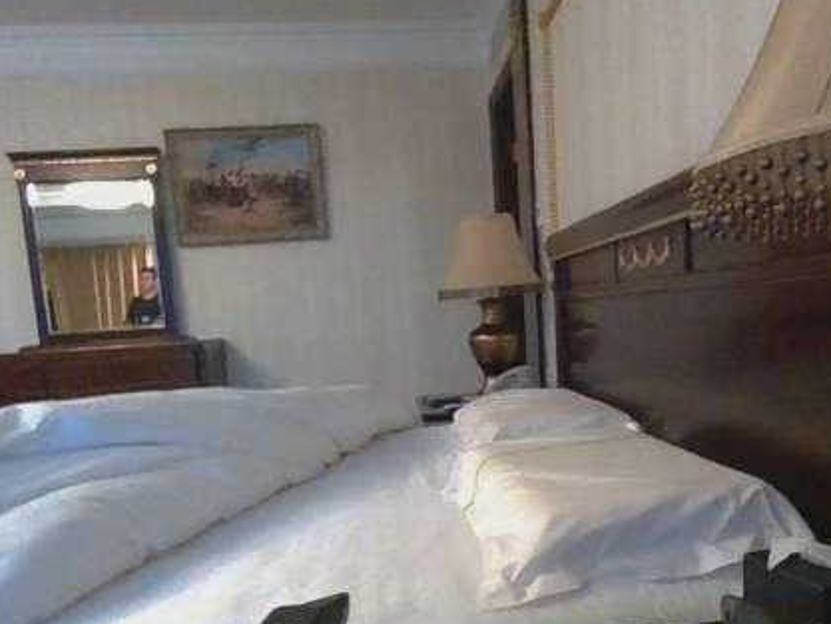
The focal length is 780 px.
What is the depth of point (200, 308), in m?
4.217
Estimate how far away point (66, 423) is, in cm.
131.3
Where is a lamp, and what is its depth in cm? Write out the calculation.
Location: (493, 270)
Opposite edges: (472, 353), (509, 216)
Size in pixels = √((509 − 472)² + (353 − 216)²) = 142 px
Real size ≈ 55.8 cm
Distance from the camera = focal length × real size / size in pixels = 780 × 55.8 / 142 = 306.5 cm
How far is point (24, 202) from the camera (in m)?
3.997
